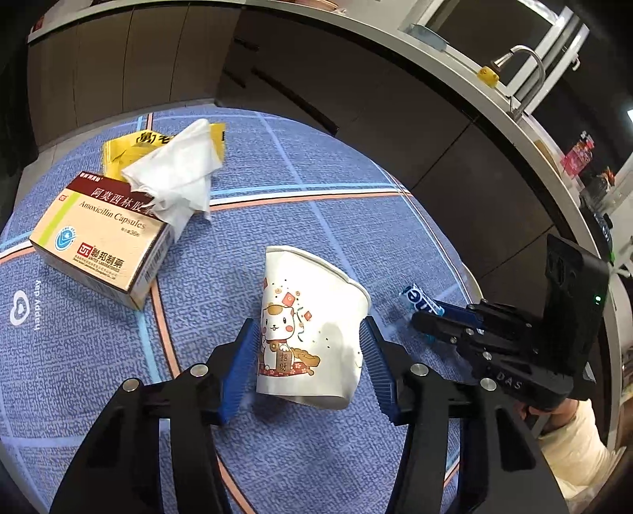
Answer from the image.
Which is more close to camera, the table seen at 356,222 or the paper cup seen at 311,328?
paper cup

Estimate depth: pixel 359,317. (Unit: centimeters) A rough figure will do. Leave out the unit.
13

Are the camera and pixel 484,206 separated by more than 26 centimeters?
yep

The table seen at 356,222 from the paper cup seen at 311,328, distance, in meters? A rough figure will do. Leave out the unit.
0.16

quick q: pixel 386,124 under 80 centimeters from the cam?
yep

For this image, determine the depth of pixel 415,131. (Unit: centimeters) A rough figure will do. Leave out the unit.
56

